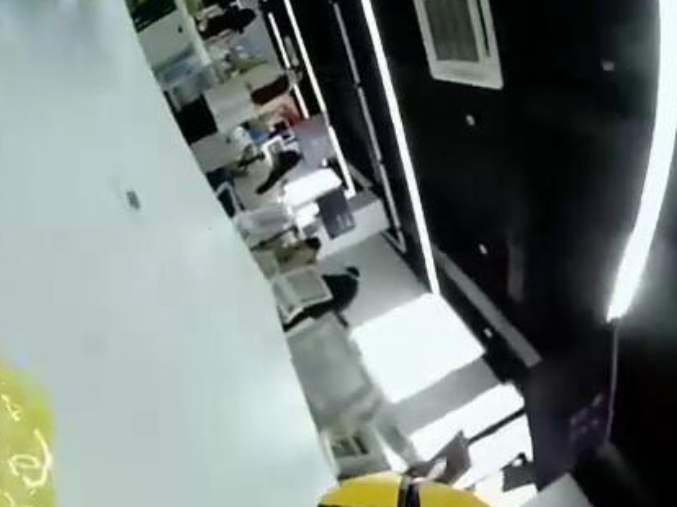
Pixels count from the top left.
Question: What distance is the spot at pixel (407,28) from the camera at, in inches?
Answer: Close to 119.1 in.

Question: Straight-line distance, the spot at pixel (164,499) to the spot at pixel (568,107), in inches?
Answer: Best guess: 100.1 in.

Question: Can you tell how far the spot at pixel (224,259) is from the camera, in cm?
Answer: Around 86.4 cm.

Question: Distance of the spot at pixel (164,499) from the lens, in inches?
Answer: Close to 8.5 in.

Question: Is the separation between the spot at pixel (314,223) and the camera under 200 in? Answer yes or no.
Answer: Yes

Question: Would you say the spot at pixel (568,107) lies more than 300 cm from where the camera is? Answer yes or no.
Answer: No

